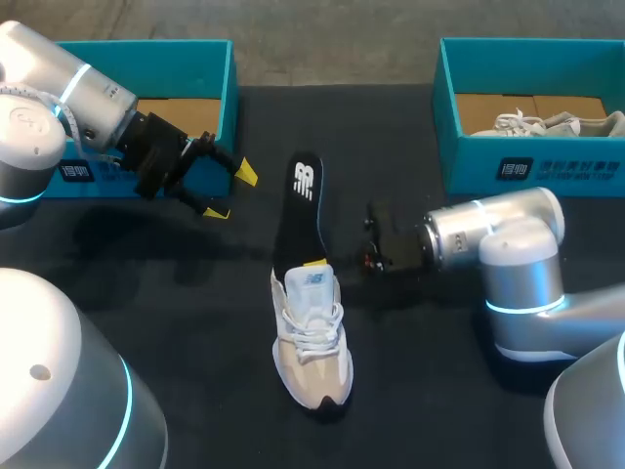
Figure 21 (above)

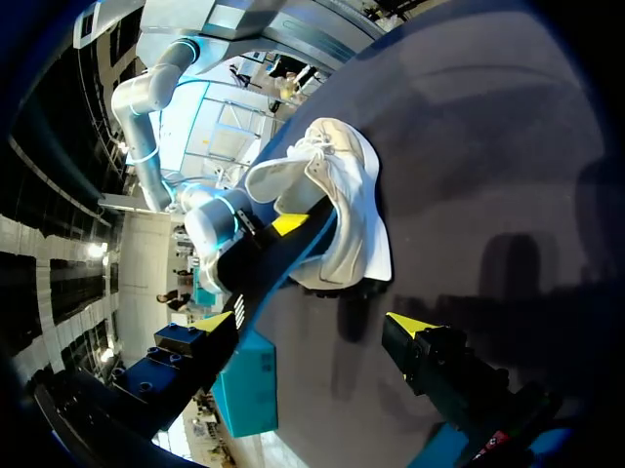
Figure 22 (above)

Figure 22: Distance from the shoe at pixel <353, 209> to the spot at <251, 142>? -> approx. 379.9cm
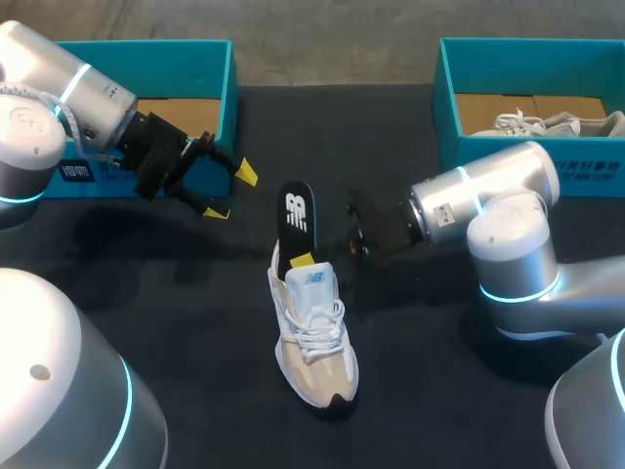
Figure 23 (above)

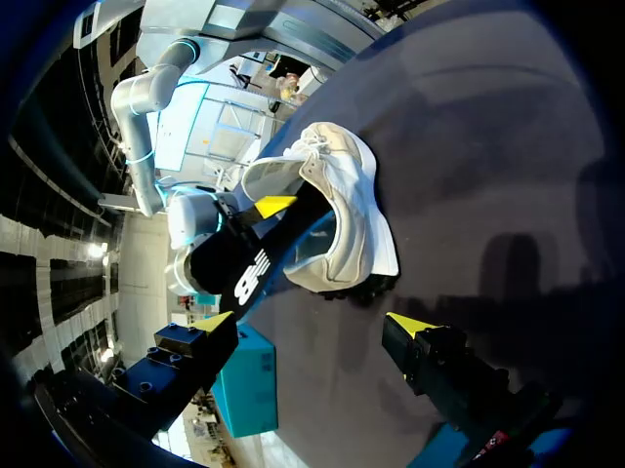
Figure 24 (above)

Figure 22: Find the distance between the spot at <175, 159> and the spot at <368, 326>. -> approx. 214.3cm
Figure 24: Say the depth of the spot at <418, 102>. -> approx. 20.6cm
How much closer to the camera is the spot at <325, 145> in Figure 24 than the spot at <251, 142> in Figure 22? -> 315.3cm
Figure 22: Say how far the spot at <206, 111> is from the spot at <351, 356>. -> approx. 391.5cm
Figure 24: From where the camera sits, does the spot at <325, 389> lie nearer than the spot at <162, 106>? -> yes
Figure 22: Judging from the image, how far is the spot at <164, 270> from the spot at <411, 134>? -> approx. 728.1cm
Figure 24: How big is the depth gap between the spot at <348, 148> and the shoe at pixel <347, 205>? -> approx. 4.0cm
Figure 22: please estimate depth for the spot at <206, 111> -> approx. 275.0cm
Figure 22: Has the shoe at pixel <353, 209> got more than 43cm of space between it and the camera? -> no
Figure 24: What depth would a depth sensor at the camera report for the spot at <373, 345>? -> approx. 23.1cm
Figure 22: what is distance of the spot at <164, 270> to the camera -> approx. 548.5cm
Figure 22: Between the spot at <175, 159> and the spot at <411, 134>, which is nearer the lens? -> the spot at <411, 134>
